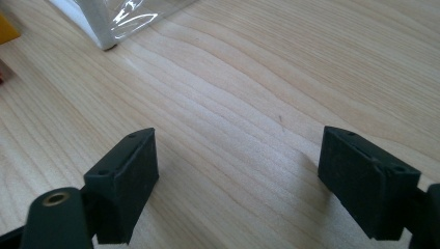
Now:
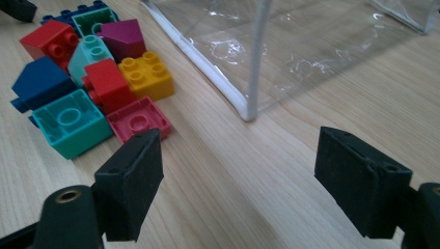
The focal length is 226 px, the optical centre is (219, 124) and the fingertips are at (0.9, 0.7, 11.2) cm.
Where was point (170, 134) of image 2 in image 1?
[8, 79]
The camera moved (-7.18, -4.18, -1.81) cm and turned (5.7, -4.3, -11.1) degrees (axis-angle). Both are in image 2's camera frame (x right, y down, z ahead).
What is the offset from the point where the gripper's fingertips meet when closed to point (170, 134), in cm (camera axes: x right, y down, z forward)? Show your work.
In image 1: (8, 79)
Lens distortion: small
Corrected for the turn = (8, 79) rotated by (-5.7, 4.3, 11.1) degrees = (51, 69)
Disparity in x = 51 − 170 = -119 px
Pixels from centre = 51 − 219 = -168 px
Depth = (focal length × move right − pixels from centre × move ahead) / disparity = (226 × (-7.18) − (-168) × (-1.81)) / (-119) = (-1622.68 − 304.08) / (-119) = -1926.76 / (-119) = 16.2 cm
Right of the camera = (x − centre x) × depth / focal length = (170 − 219) × 16.2 / 226 = -3.5 cm
Down from the camera = (y − centre y) × depth / focal length = (134 − 124) × 16.2 / 226 = 0.7 cm
From the fingertips = (right, down, depth) − fingertips = (-3.5, 0.7, 16.2) − (0.9, 0.7, 11.2) = (-4.4, 0.0, 5.0) cm
Between the fingers? no
